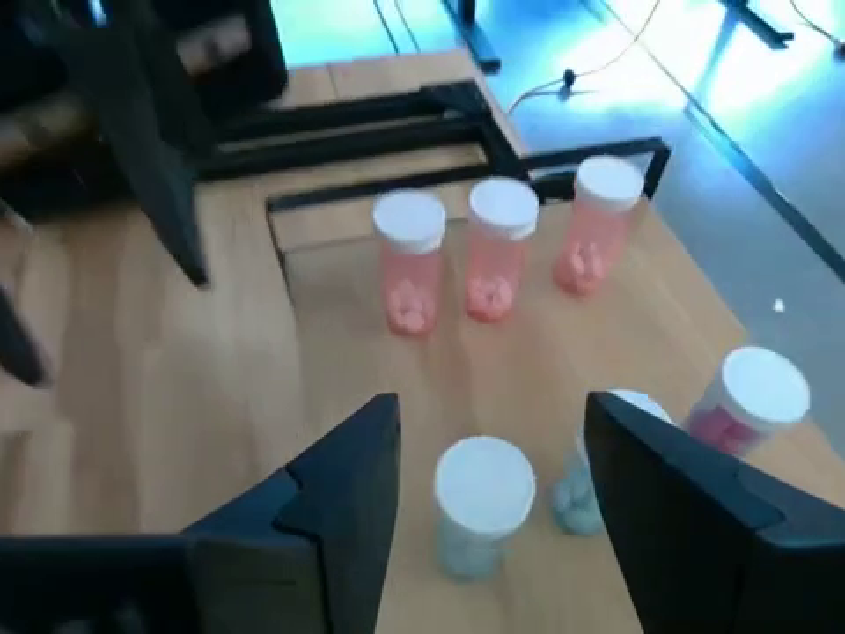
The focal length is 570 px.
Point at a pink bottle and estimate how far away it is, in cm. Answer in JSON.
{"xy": [500, 201], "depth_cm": 21.6}
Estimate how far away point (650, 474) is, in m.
0.079
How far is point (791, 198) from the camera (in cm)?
186.1
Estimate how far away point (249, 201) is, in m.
0.511
